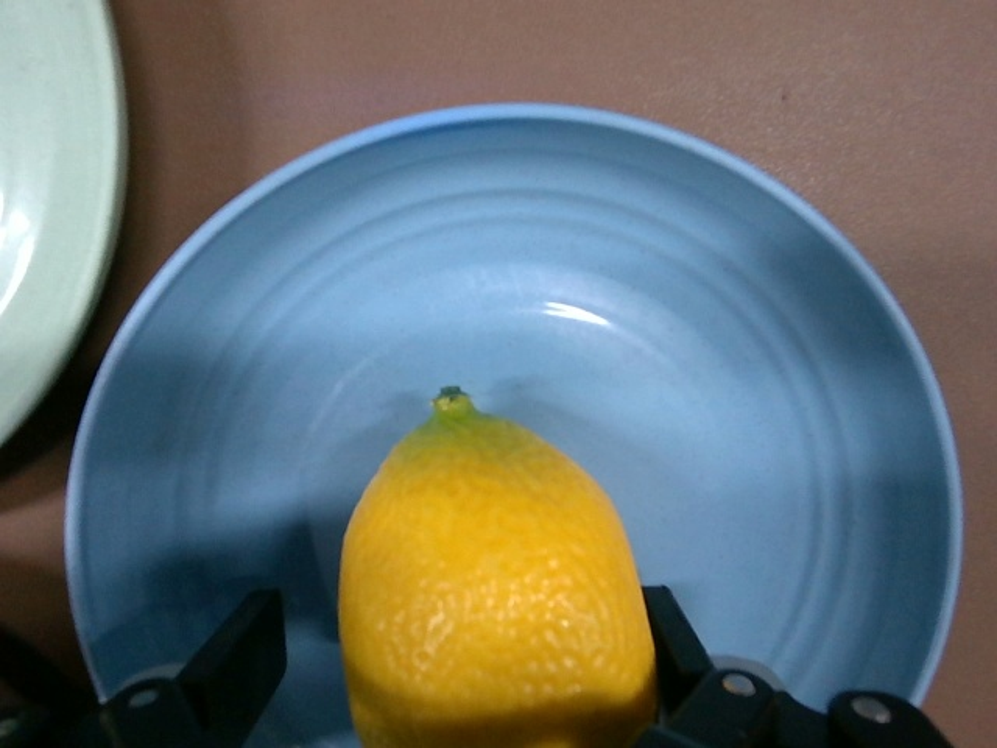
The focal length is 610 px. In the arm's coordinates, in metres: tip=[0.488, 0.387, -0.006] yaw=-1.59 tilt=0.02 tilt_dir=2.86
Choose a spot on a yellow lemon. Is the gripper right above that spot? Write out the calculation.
Yellow lemon: pixel (496, 592)
Going straight down, the gripper lands at: (462, 596)
Gap right in the image ≈ 0.009 m
Gap up in the image ≈ 0.035 m
Image right, in the arm's axes = (cos(yaw), sin(yaw)) = (cos(-1.59), sin(-1.59)) = (-0.019, -1.000)
Image up, in the arm's axes = (-sin(yaw), cos(yaw)) = (1.000, -0.019)
Move = gap right · image right + gap up · image up = 0.009 · (-0.019, -1.000) + 0.035 · (1.000, -0.019) = (0.035, -0.010) m
New position = tip + move = (0.488, 0.387) + (0.035, -0.010) = (0.523, 0.377) m
Length of the move = √(0.035² + (-0.010)²) = 0.036 m
Lined up (within 0.02 m)? 0.036 ≥ 0.02, so no
